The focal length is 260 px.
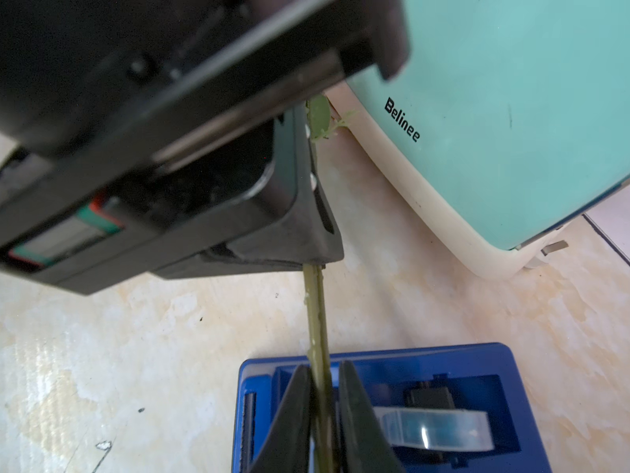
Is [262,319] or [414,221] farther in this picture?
[414,221]

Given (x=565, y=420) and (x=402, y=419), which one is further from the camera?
(x=565, y=420)

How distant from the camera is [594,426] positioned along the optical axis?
0.20 metres

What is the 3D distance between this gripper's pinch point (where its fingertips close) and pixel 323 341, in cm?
1.2

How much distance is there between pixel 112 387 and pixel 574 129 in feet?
0.97

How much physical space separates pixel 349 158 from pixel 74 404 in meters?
0.27

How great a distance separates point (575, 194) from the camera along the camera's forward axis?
0.476 feet

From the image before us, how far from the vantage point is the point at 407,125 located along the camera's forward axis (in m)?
0.22

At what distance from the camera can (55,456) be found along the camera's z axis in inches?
6.04

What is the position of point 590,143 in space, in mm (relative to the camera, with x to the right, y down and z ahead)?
(141, -44, 129)

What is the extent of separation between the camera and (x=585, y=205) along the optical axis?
0.15 meters

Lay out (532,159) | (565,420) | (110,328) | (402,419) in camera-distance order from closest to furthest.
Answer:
(402,419) < (532,159) < (110,328) < (565,420)

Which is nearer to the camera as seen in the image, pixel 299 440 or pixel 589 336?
pixel 299 440

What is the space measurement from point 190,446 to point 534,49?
0.28 m

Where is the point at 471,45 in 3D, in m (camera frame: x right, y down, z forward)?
(0.096, -0.108, 0.154)

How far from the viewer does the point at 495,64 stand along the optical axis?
14.8 cm

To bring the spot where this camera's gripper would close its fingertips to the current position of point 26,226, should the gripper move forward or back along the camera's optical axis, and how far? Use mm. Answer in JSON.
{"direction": "back", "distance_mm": 42}

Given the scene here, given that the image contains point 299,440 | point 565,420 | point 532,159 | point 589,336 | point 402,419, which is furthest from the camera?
point 589,336

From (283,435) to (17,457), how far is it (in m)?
0.18

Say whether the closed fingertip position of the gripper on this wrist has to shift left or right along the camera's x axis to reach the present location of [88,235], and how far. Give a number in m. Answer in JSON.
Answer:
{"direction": "left", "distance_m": 0.052}

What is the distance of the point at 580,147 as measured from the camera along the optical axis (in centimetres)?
13.2

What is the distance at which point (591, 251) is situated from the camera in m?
0.28

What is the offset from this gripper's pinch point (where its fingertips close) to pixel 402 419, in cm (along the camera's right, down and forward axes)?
(3.4, 2.6, 1.9)

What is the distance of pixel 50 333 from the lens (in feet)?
0.58

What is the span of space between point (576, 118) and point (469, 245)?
0.10 metres

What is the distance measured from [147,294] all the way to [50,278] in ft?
0.45

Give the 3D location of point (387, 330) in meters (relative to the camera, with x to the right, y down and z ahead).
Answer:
(0.058, 0.069, 0.209)
